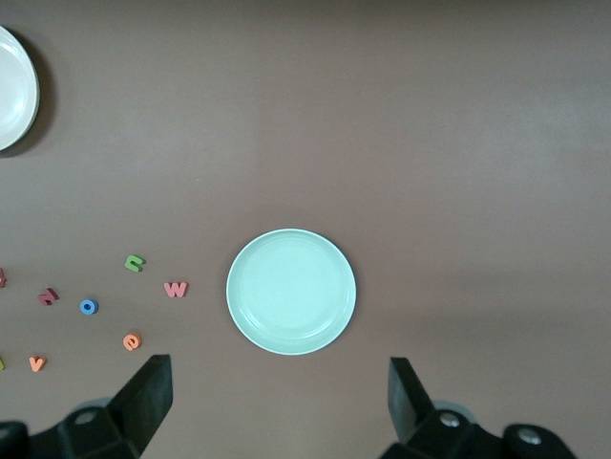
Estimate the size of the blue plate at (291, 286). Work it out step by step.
Actual size ≈ 19.7 cm
Edge pixels: (226, 291), (355, 291)
Apparent size = 355 - 226 = 129 px
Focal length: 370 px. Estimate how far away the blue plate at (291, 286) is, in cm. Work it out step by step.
Depth = focal length × actual size / apparent size = 370 × 19.7 / 129 = 56.5 cm
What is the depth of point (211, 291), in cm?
59.5
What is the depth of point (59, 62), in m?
0.563
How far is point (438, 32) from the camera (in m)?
0.531
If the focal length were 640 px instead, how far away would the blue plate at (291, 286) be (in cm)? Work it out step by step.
Depth = focal length × actual size / apparent size = 640 × 19.7 / 129 = 97.7 cm
